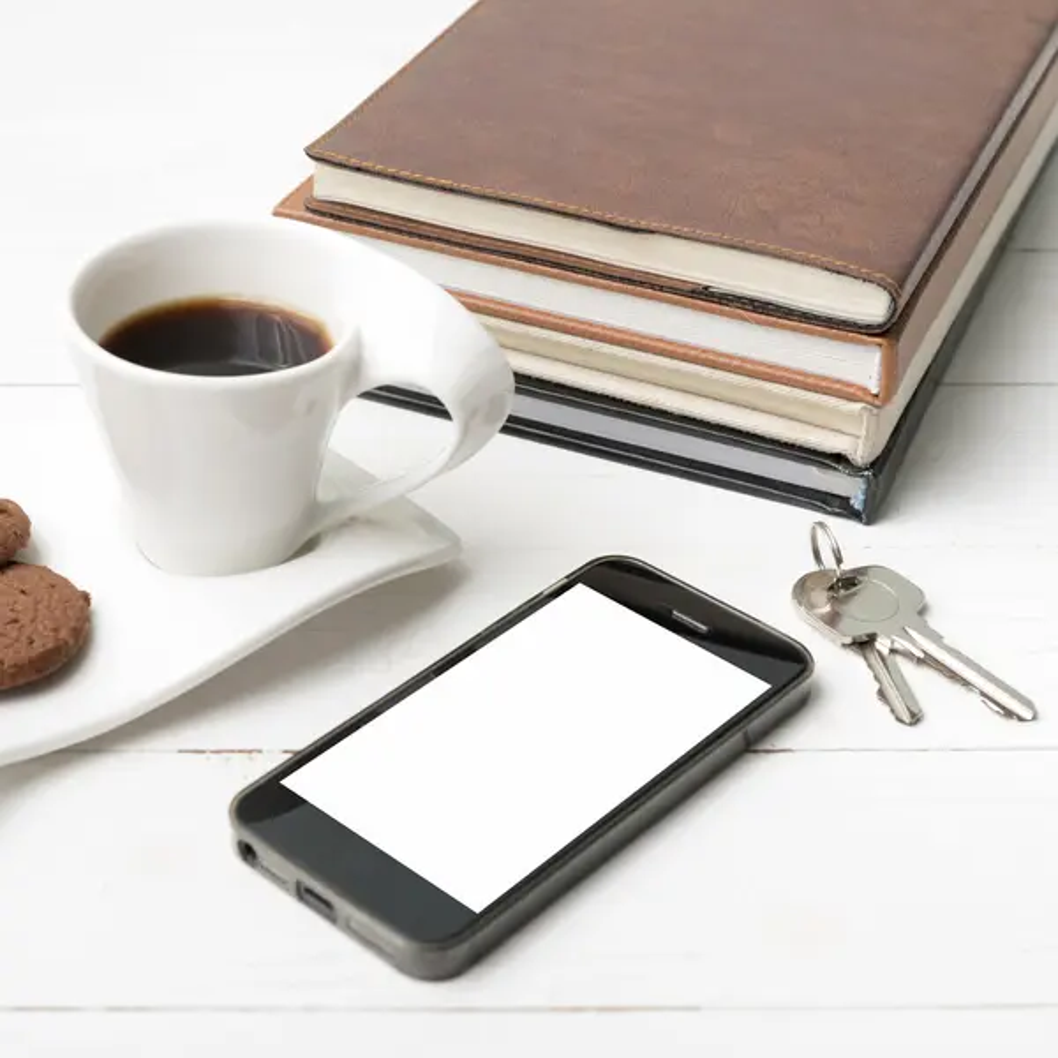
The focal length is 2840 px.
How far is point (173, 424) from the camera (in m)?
0.634
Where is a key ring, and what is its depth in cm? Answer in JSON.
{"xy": [834, 556], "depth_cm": 69.4}
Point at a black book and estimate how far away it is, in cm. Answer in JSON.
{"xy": [715, 443], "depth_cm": 73.0}
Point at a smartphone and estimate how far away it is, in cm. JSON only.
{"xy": [515, 762], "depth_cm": 63.3}
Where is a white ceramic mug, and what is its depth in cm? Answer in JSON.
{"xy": [270, 422], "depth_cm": 63.8}
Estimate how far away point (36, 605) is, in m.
0.639
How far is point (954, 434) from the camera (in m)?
0.758
